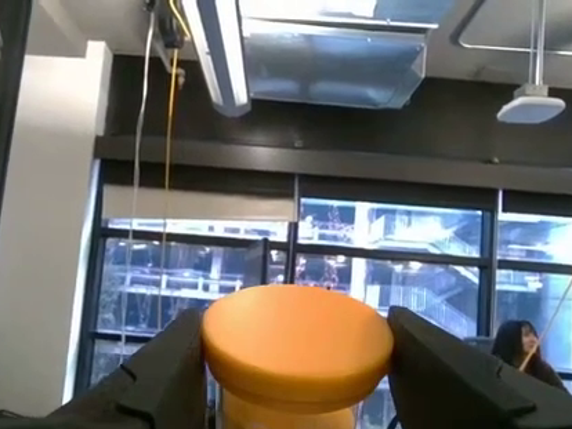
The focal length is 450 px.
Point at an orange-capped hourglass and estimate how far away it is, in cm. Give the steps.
Pixel: (297, 340)
Endpoints: (218, 391), (373, 388)
Apparent span = sqrt((373 - 218)^2 + (391 - 388)^2) = 155 px
Real span: about 3.3 cm
Distance from the camera = focal length * real span / apparent span = 450 * 3.3 / 155 = 9.6 cm
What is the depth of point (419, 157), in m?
3.660
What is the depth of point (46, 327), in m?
3.394
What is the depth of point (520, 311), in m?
3.568
